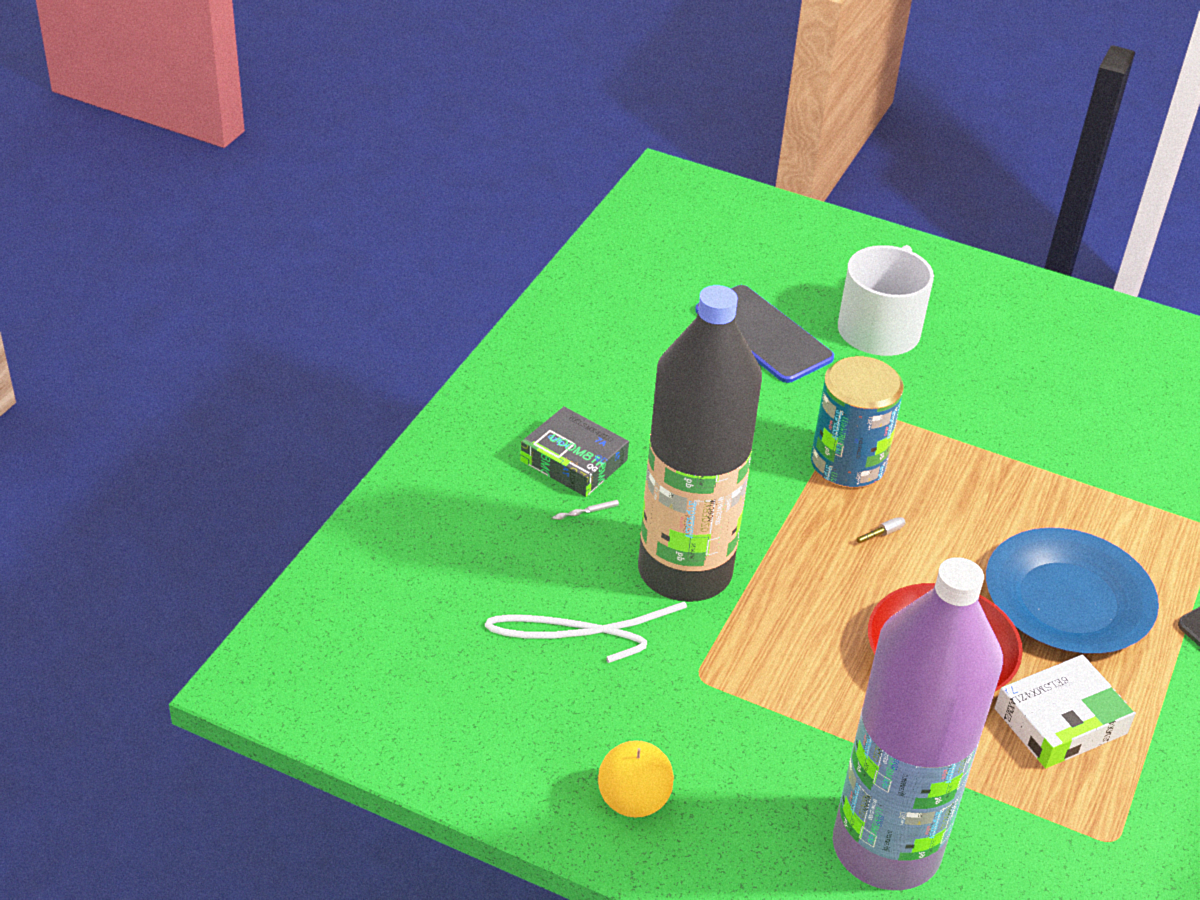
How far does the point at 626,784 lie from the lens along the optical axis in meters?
1.393

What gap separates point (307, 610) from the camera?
1572 millimetres

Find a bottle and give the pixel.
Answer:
(918,733)

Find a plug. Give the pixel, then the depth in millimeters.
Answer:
(883, 529), 1673 millimeters

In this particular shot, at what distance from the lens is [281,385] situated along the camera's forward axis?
2729mm

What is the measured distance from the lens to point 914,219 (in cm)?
314.7

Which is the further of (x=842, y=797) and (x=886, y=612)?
(x=886, y=612)

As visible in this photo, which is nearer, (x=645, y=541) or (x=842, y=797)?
(x=842, y=797)

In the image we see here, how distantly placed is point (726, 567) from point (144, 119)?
202.0cm

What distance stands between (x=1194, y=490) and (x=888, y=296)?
0.357 metres

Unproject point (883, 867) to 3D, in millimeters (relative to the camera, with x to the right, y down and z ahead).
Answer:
(218, 321, 1372)

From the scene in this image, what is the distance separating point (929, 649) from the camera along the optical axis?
4.029 feet

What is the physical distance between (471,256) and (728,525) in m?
1.532

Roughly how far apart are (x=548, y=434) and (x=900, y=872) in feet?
1.840

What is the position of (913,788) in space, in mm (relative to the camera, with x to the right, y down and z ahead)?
(229, 247, 1302)

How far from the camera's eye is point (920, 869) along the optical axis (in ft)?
4.515

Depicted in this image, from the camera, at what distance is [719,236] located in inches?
79.62

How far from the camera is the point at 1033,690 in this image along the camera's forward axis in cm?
150.9

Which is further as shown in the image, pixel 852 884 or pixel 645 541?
pixel 645 541
